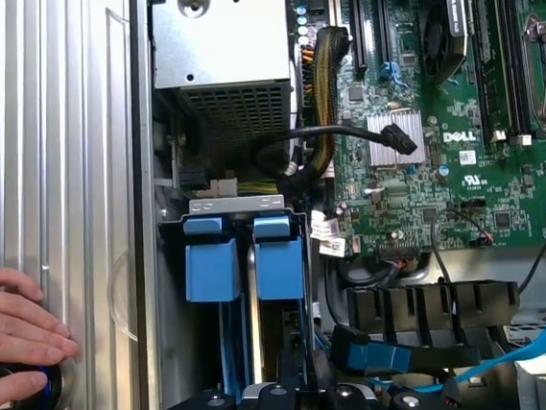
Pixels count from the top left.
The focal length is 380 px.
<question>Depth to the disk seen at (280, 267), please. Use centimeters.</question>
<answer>It's about 17.0 cm away.</answer>
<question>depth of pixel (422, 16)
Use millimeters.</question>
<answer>It's about 301 mm away.</answer>
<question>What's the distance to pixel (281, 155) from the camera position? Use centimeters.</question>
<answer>31.0 cm or so.</answer>
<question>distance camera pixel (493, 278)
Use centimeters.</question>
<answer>About 31.2 cm.</answer>
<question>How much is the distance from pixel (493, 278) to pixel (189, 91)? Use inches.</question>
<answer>About 11.2 in.</answer>
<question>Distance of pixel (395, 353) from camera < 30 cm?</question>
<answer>yes</answer>
